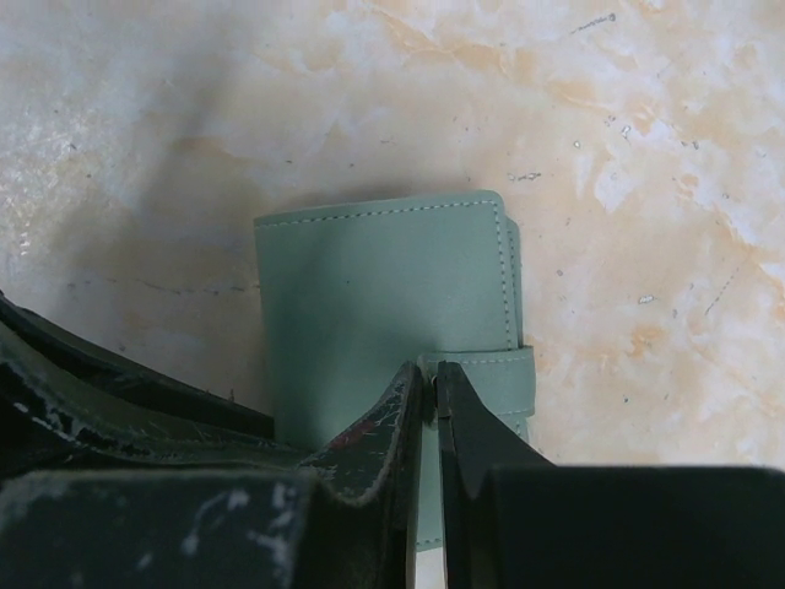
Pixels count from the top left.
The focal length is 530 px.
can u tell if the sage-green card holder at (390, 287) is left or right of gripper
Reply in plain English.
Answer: Left, that's it.
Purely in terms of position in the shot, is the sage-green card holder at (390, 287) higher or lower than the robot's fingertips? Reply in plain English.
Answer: The sage-green card holder at (390, 287) is higher in the shot.
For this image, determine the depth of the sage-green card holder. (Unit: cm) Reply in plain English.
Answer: 14.8 cm or so.
